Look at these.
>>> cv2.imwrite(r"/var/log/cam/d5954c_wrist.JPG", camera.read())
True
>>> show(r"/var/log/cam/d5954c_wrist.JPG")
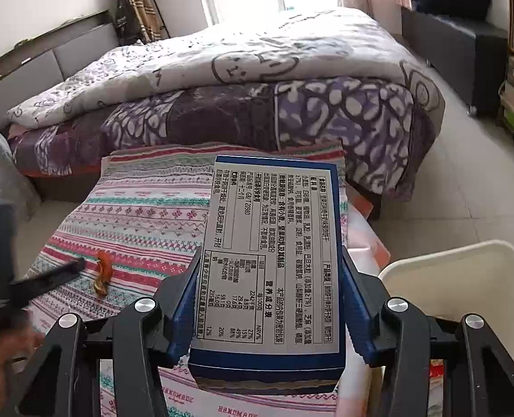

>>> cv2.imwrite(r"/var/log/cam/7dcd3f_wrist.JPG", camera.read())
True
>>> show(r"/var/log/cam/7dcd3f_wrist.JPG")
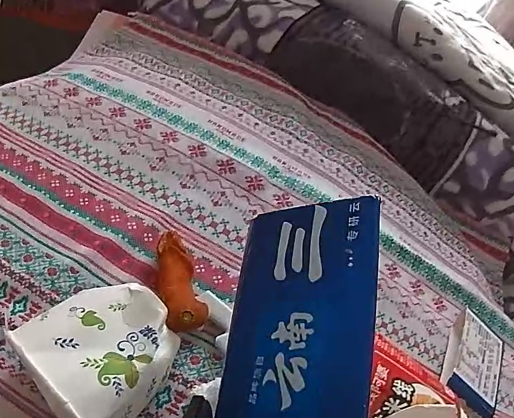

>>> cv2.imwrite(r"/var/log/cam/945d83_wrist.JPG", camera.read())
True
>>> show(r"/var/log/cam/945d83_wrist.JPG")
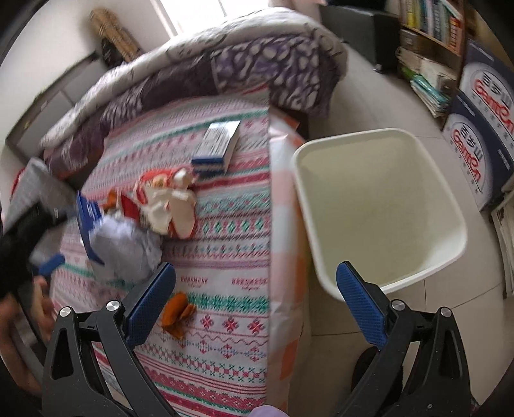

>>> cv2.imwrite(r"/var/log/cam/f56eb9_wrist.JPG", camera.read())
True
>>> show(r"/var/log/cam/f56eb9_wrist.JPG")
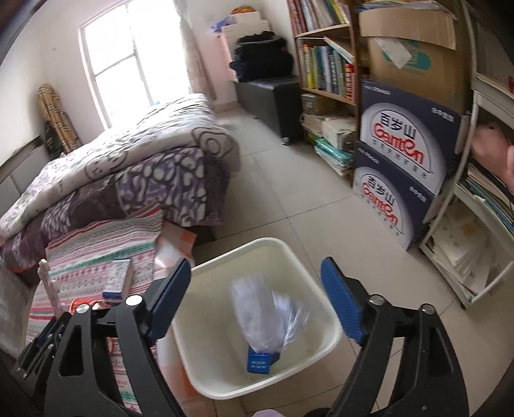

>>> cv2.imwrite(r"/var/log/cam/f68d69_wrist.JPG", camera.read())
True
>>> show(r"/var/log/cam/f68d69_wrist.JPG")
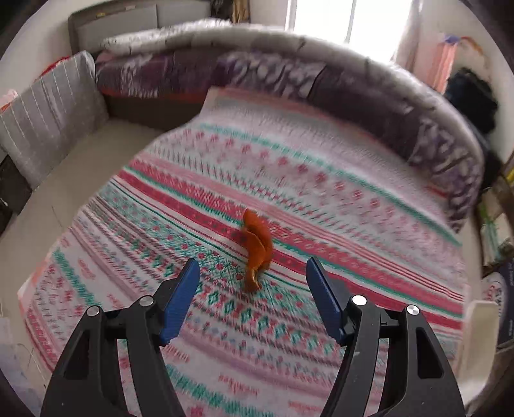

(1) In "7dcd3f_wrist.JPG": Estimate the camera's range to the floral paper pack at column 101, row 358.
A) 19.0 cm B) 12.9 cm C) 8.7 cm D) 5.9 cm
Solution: A) 19.0 cm
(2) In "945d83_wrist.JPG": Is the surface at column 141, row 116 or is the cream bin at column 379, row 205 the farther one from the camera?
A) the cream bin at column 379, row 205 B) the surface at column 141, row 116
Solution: B) the surface at column 141, row 116
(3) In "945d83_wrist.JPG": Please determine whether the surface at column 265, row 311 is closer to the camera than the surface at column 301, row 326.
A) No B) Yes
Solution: B) Yes
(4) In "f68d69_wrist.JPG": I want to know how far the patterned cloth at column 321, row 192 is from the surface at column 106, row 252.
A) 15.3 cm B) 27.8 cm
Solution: B) 27.8 cm
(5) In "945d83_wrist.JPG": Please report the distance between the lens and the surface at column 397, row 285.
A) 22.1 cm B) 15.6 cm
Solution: B) 15.6 cm
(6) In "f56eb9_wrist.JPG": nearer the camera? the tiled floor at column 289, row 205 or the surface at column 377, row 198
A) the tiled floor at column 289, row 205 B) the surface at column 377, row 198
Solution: B) the surface at column 377, row 198
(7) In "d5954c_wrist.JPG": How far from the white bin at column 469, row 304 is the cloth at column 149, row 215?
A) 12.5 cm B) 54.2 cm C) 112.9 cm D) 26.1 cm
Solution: B) 54.2 cm
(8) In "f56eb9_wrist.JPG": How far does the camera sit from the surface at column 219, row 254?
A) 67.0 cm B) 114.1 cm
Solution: A) 67.0 cm
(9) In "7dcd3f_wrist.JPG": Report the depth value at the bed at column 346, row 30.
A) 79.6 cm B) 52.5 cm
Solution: B) 52.5 cm
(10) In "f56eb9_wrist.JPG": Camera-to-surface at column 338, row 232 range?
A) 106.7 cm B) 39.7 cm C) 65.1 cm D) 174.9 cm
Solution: C) 65.1 cm
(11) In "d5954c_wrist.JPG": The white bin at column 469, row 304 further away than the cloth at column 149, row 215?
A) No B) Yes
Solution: A) No
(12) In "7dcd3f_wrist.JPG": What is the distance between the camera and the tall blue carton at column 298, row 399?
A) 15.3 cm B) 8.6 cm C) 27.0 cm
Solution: B) 8.6 cm
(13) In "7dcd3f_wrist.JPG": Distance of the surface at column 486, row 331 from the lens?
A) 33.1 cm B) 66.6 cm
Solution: A) 33.1 cm
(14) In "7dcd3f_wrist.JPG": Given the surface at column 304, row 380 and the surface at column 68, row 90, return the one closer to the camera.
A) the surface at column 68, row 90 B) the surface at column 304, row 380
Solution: B) the surface at column 304, row 380
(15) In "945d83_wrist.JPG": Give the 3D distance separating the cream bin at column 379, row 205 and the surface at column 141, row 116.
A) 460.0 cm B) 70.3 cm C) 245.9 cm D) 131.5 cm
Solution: B) 70.3 cm
